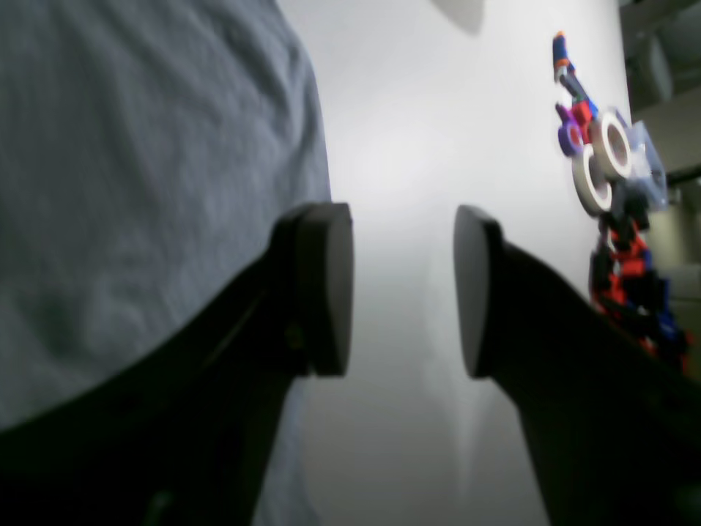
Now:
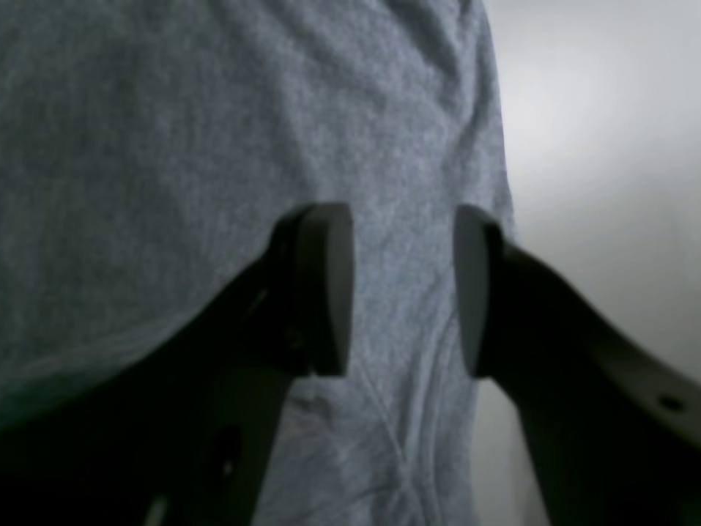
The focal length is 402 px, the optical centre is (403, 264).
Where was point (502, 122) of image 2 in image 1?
[326, 150]
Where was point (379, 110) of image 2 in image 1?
[216, 124]
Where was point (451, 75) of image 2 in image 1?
[281, 105]
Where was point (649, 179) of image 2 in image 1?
[447, 209]
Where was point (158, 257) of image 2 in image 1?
out of view
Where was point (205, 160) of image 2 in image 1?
[27, 140]
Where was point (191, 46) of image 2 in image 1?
[21, 37]
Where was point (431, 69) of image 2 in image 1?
[263, 96]
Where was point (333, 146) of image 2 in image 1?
[168, 146]
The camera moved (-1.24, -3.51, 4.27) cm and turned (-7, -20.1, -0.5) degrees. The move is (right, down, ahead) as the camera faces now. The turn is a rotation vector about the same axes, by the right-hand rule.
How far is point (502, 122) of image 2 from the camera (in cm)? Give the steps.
Match in image 1: (326, 150)
Lens distortion: small
Corrected for the turn = (326, 150) rotated by (7, 20.1, 0.5) degrees = (470, 95)
Disparity in x = 470 - 502 = -32 px
Pixels from centre = 470 - 403 = 67 px
Depth = (focal length * move right - pixels from centre * move ahead) / disparity = (402 * (-1.24) - 67 * 4.27) / (-32) = (-498.48 - 286.09) / (-32) = -784.57 / (-32) = 24.5 cm
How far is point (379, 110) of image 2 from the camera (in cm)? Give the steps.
Match in image 1: (216, 124)
Lens distortion: small
Corrected for the turn = (216, 124) rotated by (7, 20.1, 0.5) degrees = (365, 81)
Disparity in y = 81 - 110 = -29 px
Pixels from centre = 81 - 264 = -183 px
Depth = (focal length * move down - pixels from centre * move ahead) / disparity = (402 * (-3.51) - (-183) * 4.27) / (-29) = (-1411.02 - (-781.41)) / (-29) = -629.61 / (-29) = 21.7 cm
